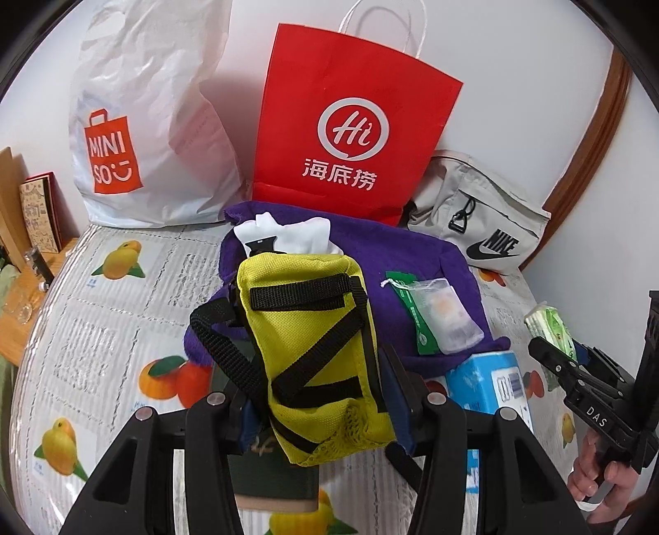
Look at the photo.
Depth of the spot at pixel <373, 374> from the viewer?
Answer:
10.5cm from the camera.
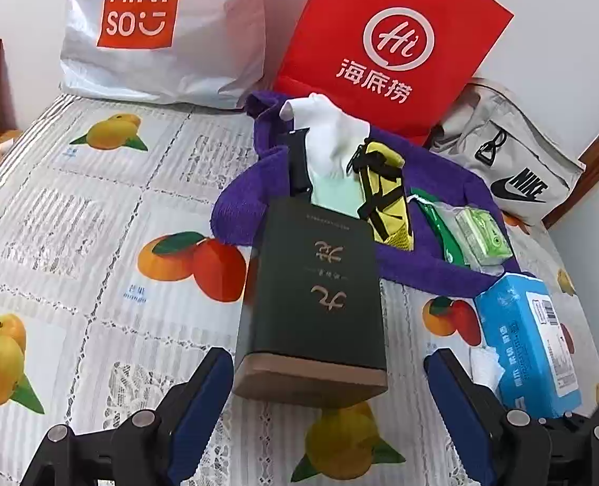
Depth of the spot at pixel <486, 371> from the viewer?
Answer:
24.2cm from the camera.
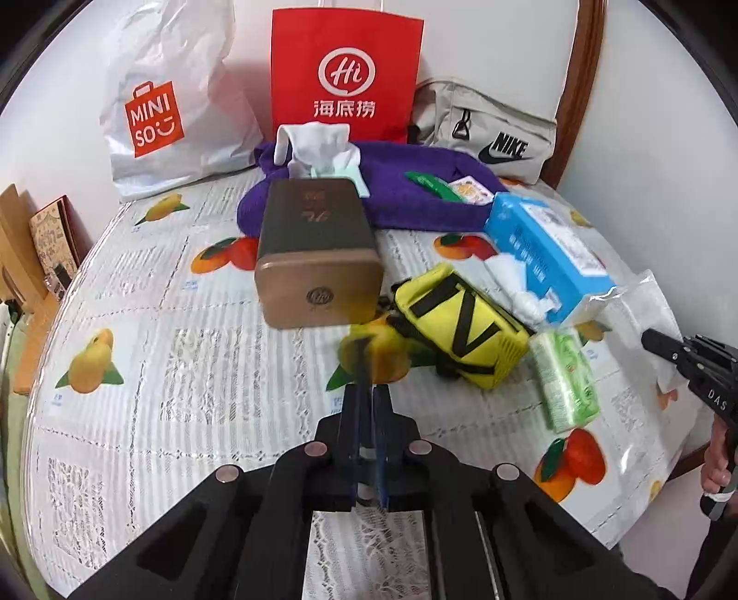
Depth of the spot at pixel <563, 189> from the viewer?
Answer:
60.1cm from the camera.
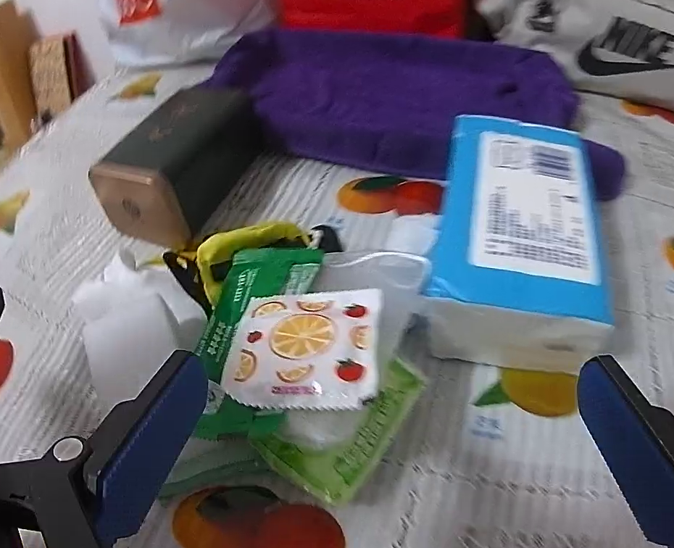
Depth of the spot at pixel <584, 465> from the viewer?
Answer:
17.9cm from the camera.
